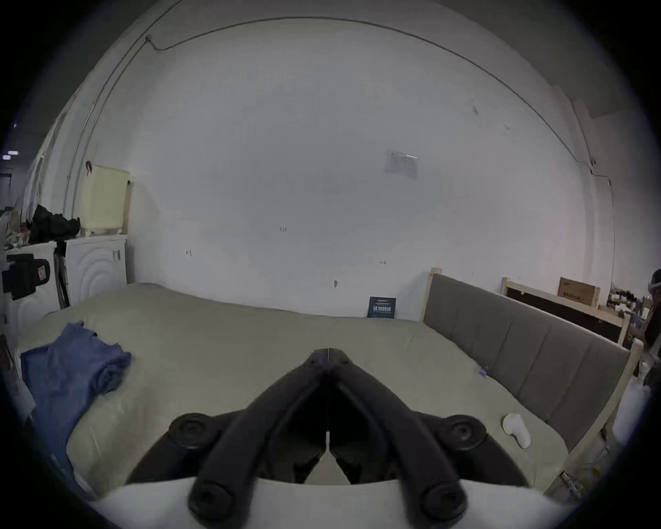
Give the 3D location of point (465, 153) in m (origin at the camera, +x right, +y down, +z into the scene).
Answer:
(1.036, -0.855, 1.112)

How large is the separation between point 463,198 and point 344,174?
2.896 feet

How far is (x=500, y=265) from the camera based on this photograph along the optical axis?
1247 millimetres

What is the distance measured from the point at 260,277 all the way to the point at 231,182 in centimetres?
61.9

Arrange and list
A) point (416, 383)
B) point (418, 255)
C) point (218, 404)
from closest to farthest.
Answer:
point (218, 404), point (416, 383), point (418, 255)

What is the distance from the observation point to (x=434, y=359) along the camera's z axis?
2.186 ft

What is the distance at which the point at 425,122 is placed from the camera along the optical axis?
1066 millimetres

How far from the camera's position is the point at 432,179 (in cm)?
112.6

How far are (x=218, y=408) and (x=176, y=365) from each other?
0.227 m

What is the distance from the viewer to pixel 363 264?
116.4cm

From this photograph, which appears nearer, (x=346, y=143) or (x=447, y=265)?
(x=346, y=143)

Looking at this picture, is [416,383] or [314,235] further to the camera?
[314,235]

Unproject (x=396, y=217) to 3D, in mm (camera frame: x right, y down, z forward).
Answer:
(406, -293, 1142)

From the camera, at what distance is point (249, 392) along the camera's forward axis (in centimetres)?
43.7

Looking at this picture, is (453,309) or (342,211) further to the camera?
(342,211)

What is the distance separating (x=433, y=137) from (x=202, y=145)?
1.623 meters

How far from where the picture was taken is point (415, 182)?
1.122 m

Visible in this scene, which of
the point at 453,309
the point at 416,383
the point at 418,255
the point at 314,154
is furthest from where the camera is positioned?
the point at 418,255

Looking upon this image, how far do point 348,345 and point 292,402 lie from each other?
78.3 cm

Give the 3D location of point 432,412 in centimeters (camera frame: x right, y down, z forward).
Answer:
(28.5, 41.3, 39.5)

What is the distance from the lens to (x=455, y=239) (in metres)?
1.188

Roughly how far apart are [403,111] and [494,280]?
4.932 ft

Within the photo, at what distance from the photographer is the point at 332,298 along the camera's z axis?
1.174m
